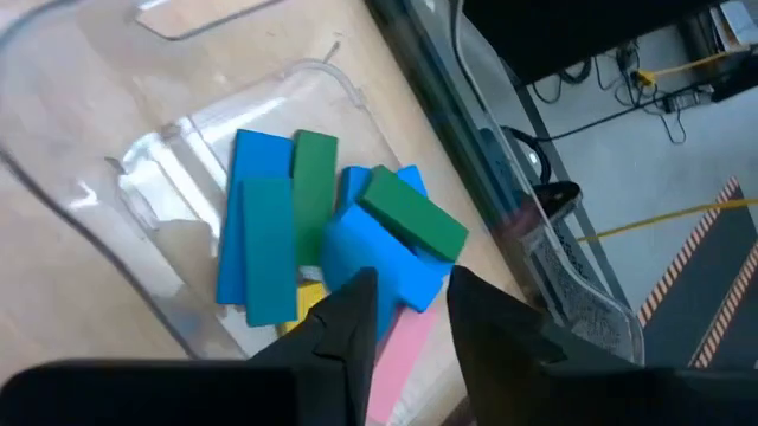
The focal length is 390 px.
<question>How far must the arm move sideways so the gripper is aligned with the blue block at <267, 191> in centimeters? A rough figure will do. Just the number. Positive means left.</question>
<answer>+7</answer>
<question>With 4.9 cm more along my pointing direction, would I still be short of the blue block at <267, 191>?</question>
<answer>yes</answer>
